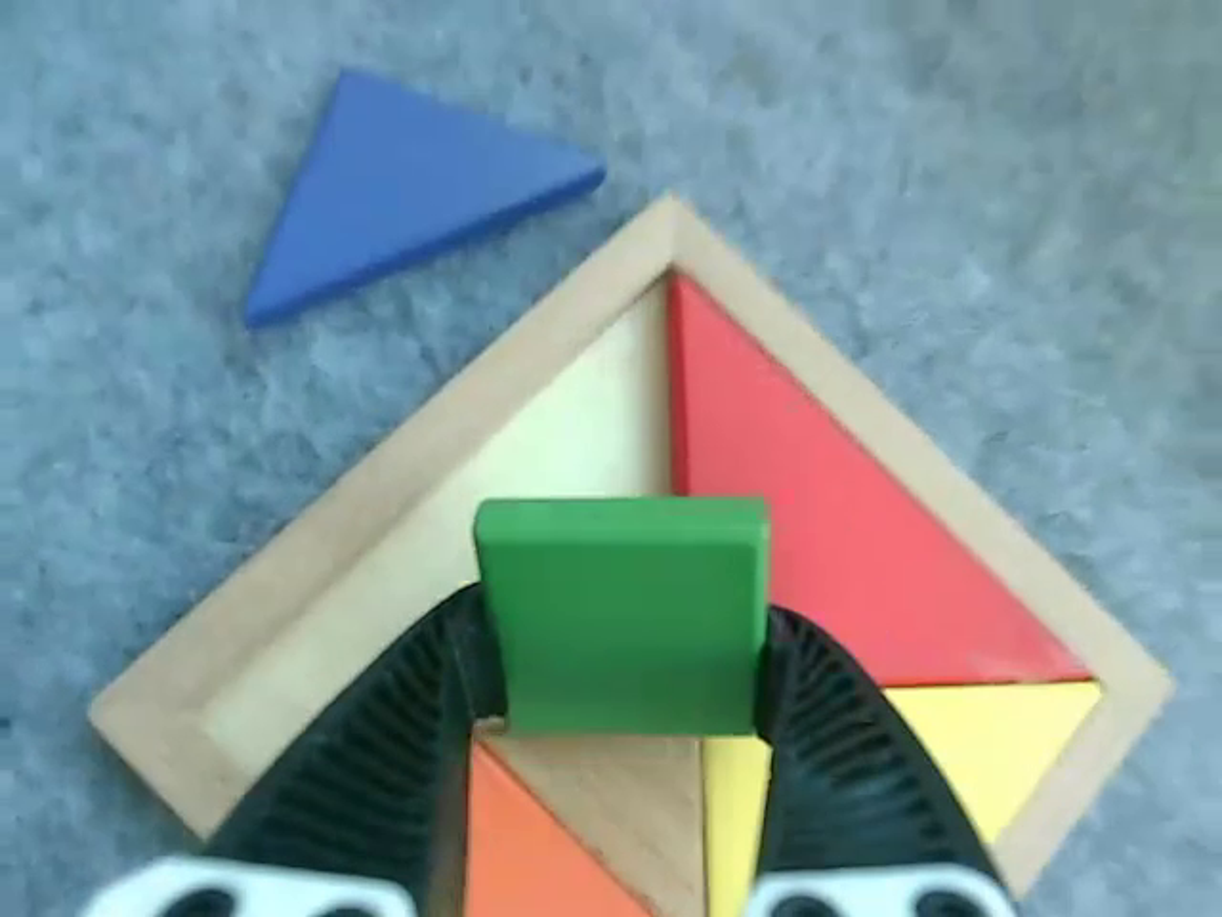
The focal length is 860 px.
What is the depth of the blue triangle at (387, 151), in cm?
14.2
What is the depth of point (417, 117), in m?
0.144
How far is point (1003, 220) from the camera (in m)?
0.169
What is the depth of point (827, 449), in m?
0.143
